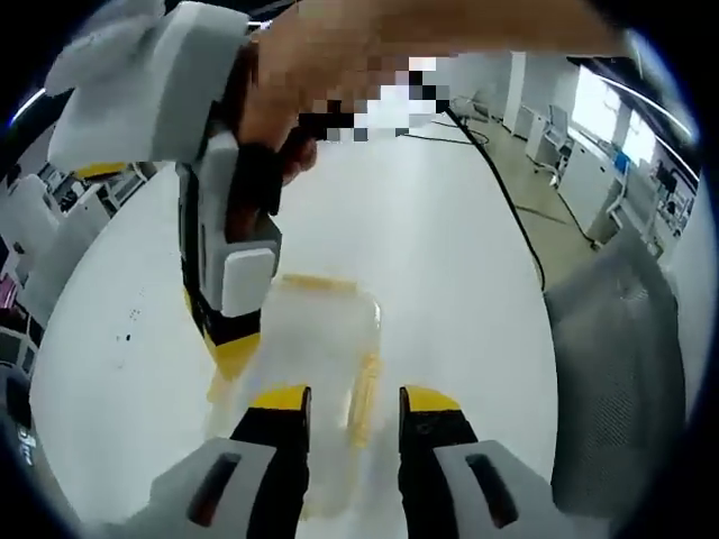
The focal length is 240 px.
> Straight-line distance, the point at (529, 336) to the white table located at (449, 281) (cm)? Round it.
13 cm.
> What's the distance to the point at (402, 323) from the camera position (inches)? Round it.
10 in.
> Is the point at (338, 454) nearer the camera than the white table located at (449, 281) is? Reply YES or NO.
YES.
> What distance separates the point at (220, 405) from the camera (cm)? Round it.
19 cm.
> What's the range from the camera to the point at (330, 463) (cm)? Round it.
16 cm.
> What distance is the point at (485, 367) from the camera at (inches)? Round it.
8 in.
